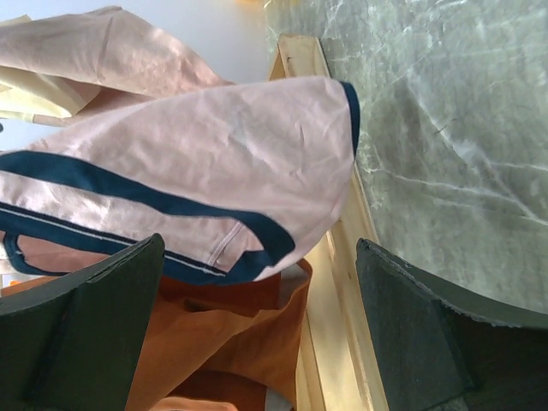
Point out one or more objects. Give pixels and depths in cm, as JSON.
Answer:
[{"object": "pink cloth", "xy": [223, 163], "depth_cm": 19.8}, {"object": "orange garment", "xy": [214, 342], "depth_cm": 23.3}]

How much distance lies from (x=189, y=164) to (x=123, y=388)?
119 millimetres

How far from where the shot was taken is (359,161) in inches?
14.04

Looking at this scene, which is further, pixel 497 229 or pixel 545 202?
pixel 497 229

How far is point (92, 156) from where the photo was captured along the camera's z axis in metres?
0.180

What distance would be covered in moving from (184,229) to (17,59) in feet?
0.770

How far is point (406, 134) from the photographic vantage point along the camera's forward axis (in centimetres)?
28.5

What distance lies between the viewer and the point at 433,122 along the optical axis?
0.835 ft

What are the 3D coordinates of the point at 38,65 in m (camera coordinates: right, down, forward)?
(-0.203, -0.123, 0.287)

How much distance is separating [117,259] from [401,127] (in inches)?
10.12

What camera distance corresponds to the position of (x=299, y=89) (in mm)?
216

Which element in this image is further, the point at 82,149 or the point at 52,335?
the point at 82,149

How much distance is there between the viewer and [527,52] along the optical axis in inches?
7.35

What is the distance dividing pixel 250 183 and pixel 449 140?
15.1 cm

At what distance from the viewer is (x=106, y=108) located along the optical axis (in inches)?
14.33

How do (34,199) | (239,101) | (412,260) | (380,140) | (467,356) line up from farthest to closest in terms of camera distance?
(380,140)
(412,260)
(239,101)
(34,199)
(467,356)

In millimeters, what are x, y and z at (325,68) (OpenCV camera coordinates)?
(66, -173, 414)

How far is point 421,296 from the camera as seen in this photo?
0.085m
